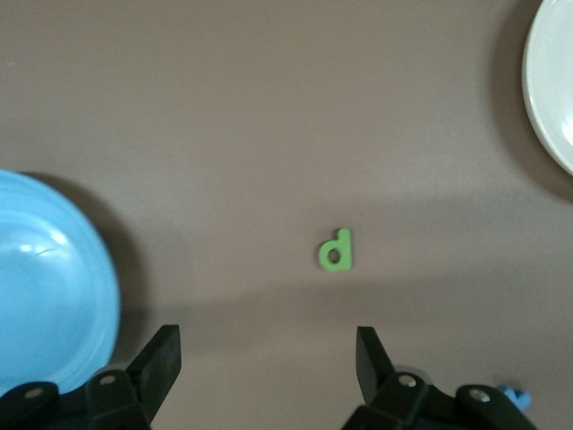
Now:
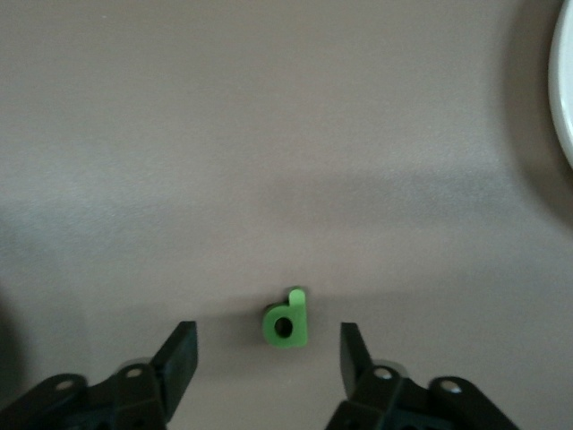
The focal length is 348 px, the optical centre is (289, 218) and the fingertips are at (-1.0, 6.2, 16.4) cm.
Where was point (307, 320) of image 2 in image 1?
[351, 250]
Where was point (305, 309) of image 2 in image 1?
[350, 243]
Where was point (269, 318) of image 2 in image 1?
[323, 250]
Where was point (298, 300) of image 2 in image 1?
[345, 235]
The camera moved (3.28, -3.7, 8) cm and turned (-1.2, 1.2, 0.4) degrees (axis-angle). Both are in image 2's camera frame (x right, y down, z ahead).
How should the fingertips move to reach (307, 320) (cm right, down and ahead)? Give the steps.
In image 1: (351, 250)
Lens distortion: small
Corrected for the turn = (351, 250) rotated by (1.2, -1.2, -0.4) degrees = (344, 242)
Parallax in y = 242 - 320 = -78 px
Pixels from centre = 242 - 218 = 24 px
Depth = (focal length × move down - pixels from centre × move ahead) / parallax = (348 × (-3.7) - 24 × 8) / (-78) = (-1287.6 - 192) / (-78) = -1479.6 / (-78) = 19.0 cm
Right of the camera = (x - centre x) × depth / focal length = (307 - 289) × 19.0 / 348 = 1.0 cm
Down from the camera = (y - centre y) × depth / focal length = (320 - 218) × 19.0 / 348 = 5.6 cm
Offset = (right, down, depth) - fingertips = (1.0, 5.6, 19.0) - (-1.0, 6.2, 16.4) = (2.0, -0.6, 2.6) cm
Between the fingers? no
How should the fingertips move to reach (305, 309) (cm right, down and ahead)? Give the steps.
In image 1: (350, 243)
Lens distortion: small
Corrected for the turn = (350, 243) rotated by (1.2, -1.2, -0.4) degrees = (343, 235)
Parallax in y = 235 - 309 = -74 px
Pixels from centre = 235 - 218 = 17 px
Depth = (focal length × move down - pixels from centre × move ahead) / parallax = (348 × (-3.7) - 17 × 8) / (-74) = (-1287.6 - 136) / (-74) = -1423.6 / (-74) = 19.2 cm
Right of the camera = (x - centre x) × depth / focal length = (305 - 289) × 19.2 / 348 = 0.9 cm
Down from the camera = (y - centre y) × depth / focal length = (309 - 218) × 19.2 / 348 = 5.0 cm
Offset = (right, down, depth) - fingertips = (0.9, 5.0, 19.2) - (-1.0, 6.2, 16.4) = (1.9, -1.2, 2.8) cm
Between the fingers? no
